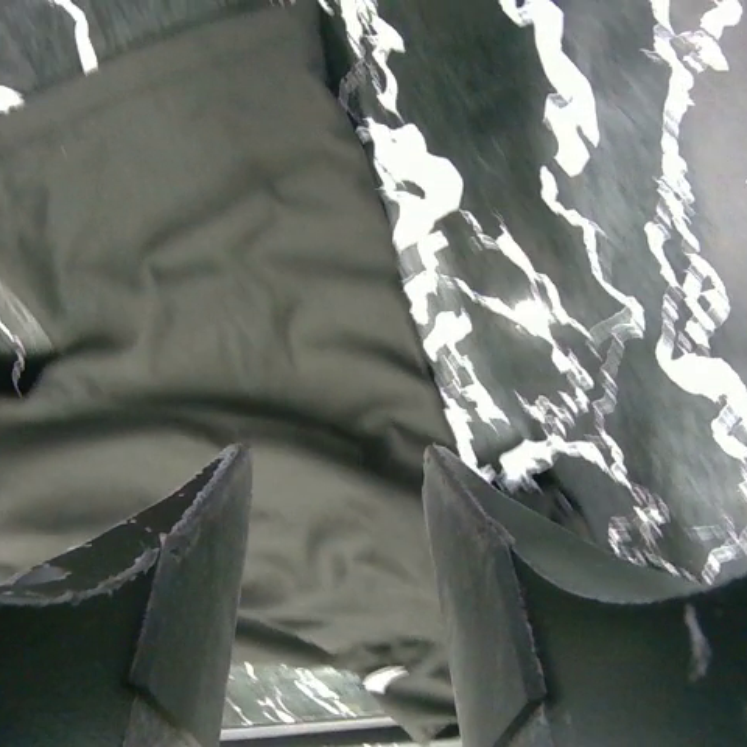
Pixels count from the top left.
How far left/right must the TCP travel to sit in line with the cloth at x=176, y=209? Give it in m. Approximately 0.060 m left.
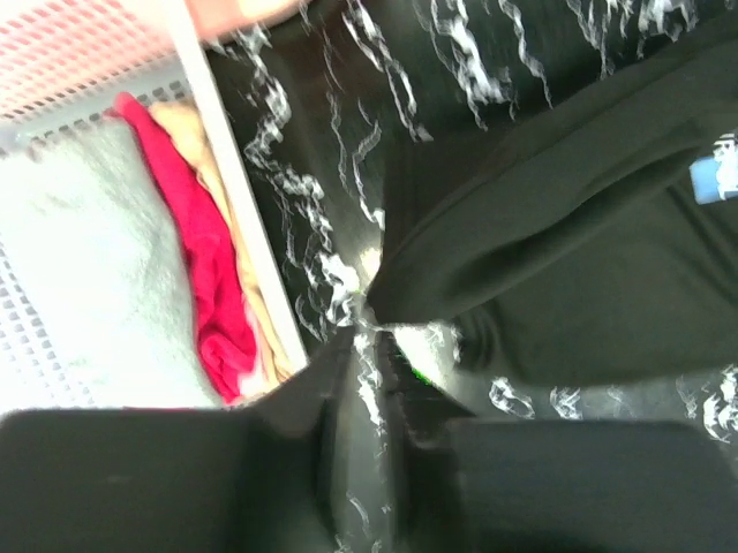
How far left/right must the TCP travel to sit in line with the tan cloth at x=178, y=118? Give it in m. Approximately 0.119 m left.
